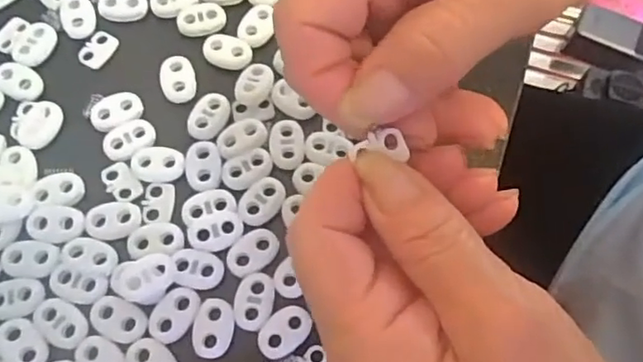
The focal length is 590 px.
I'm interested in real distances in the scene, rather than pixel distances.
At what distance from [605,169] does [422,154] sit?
29.1cm

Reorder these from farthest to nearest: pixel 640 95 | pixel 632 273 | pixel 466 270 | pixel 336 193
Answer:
pixel 640 95 → pixel 632 273 → pixel 336 193 → pixel 466 270

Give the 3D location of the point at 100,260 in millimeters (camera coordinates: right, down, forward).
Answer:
(-88, 32, 237)

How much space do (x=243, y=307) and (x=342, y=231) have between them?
0.083 meters

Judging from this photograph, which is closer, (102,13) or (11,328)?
(11,328)

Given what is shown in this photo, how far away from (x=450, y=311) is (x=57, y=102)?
202 millimetres

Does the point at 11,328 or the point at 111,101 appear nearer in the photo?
the point at 11,328

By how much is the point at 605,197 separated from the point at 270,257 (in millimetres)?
276

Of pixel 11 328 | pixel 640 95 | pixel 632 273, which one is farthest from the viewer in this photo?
pixel 640 95

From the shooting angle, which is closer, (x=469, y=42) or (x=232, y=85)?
(x=469, y=42)

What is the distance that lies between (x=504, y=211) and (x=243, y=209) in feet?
0.346

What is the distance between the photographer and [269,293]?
0.771 feet

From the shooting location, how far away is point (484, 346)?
0.488ft

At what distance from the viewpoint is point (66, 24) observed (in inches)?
11.05

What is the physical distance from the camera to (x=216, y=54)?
0.272m

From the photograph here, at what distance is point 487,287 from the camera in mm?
154

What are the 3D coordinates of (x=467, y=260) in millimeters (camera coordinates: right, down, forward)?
(39, 21, 158)

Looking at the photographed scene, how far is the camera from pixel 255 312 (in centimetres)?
23.3

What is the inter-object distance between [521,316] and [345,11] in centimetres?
9.5

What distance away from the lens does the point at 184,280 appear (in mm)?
237

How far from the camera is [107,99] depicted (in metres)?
0.264

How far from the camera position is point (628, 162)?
426 millimetres

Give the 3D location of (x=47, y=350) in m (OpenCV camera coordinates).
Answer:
(-0.104, 0.065, 0.227)
